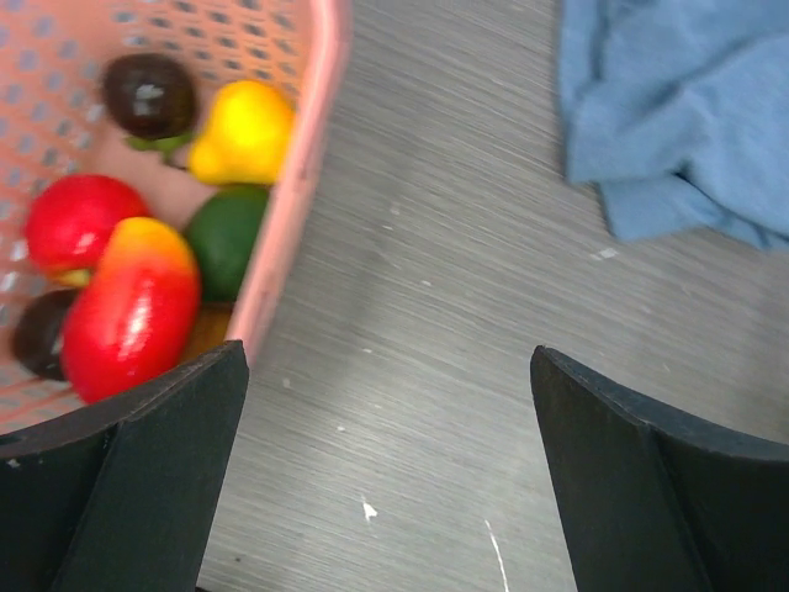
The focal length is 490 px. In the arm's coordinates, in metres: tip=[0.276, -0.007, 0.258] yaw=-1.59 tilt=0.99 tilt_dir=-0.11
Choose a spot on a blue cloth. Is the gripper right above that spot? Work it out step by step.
Blue cloth: pixel (666, 111)
Spot straight below the gripper: (350, 349)
Error right in the image ≈ 0.242 m
Error up in the image ≈ 0.189 m
Image right, in the arm's axes = (cos(yaw), sin(yaw)) = (cos(-1.59), sin(-1.59)) = (-0.019, -1.000)
Image up, in the arm's axes = (-sin(yaw), cos(yaw)) = (1.000, -0.019)
Move = error right × image right + error up × image up = 0.242 × (-0.019, -1.000) + 0.189 × (1.000, -0.019) = (0.184, -0.246) m
Target = tip + move = (0.276, -0.007) + (0.184, -0.246) = (0.460, -0.253) m
Length of the move = √(0.184² + (-0.246)²) = 0.307 m
Lined up (within 0.02 m)? 0.307 ≥ 0.02, so no
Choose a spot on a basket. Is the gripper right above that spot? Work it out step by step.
Basket: pixel (314, 137)
Spot straight below the gripper: (350, 349)
Error right in the image ≈ -0.027 m
Error up in the image ≈ 0.104 m
Image right, in the arm's axes = (cos(yaw), sin(yaw)) = (cos(-1.59), sin(-1.59)) = (-0.019, -1.000)
Image up, in the arm's axes = (-sin(yaw), cos(yaw)) = (1.000, -0.019)
Move = error right × image right + error up × image up = -0.027 × (-0.019, -1.000) + 0.104 × (1.000, -0.019) = (0.105, 0.025) m
Target = tip + move = (0.276, -0.007) + (0.105, 0.025) = (0.381, 0.018) m
Length of the move = √(0.105² + 0.025²) = 0.108 m
Lined up (within 0.02 m)? 0.108 ≥ 0.02, so no
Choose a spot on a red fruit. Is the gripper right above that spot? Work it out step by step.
Red fruit: pixel (130, 310)
Spot straight below the gripper: (350, 349)
Error right in the image ≈ -0.129 m
Error up in the image ≈ 0.022 m
Image right, in the arm's axes = (cos(yaw), sin(yaw)) = (cos(-1.59), sin(-1.59)) = (-0.019, -1.000)
Image up, in the arm's axes = (-sin(yaw), cos(yaw)) = (1.000, -0.019)
Move = error right × image right + error up × image up = -0.129 × (-0.019, -1.000) + 0.022 × (1.000, -0.019) = (0.024, 0.129) m
Target = tip + move = (0.276, -0.007) + (0.024, 0.129) = (0.300, 0.122) m
Length of the move = √(0.024² + 0.129²) = 0.131 m
Lined up (within 0.02 m)? 0.131 ≥ 0.02, so no
